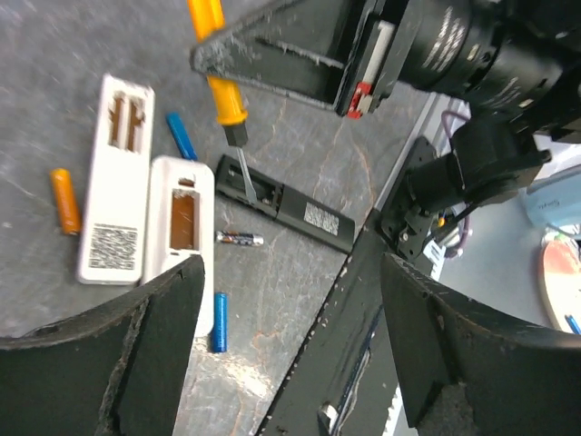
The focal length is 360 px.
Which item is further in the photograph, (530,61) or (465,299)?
(530,61)

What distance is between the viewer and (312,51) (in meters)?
0.187

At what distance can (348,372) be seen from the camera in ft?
1.058

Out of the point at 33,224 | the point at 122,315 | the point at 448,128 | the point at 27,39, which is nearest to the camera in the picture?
the point at 122,315

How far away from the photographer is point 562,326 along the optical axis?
58.5 cm

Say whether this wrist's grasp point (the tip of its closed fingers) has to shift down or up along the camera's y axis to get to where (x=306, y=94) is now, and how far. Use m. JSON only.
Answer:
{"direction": "up", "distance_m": 0.088}

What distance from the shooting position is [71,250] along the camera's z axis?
0.227 m

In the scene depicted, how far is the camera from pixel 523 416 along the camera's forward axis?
0.061 m

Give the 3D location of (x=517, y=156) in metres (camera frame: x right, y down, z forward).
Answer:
(0.209, -0.059, 0.332)

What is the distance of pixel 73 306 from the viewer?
0.219 metres

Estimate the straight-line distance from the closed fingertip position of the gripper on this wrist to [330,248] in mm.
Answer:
213

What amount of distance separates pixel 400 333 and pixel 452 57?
152 mm

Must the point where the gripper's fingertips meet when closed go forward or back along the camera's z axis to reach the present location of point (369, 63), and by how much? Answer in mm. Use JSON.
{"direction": "forward", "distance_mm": 31}

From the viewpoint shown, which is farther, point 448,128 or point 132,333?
point 448,128

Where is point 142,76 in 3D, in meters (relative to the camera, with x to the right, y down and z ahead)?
(-0.128, -0.118, 0.292)

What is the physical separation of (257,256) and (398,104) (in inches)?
13.49

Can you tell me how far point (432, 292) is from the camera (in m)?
0.103

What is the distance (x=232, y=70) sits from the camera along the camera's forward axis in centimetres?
18.6

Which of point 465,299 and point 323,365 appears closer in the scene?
point 465,299

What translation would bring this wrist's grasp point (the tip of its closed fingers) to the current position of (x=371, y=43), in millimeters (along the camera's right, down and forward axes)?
(40, -106, 25)

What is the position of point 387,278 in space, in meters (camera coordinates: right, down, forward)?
(0.035, 0.023, 0.137)

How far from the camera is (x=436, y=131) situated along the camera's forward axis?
56.0 cm

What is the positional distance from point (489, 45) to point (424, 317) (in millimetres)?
166

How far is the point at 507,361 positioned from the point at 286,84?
0.170 m

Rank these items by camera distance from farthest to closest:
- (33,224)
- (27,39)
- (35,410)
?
1. (27,39)
2. (33,224)
3. (35,410)

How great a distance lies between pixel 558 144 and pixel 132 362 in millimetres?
378

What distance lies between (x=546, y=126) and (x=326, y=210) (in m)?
0.187
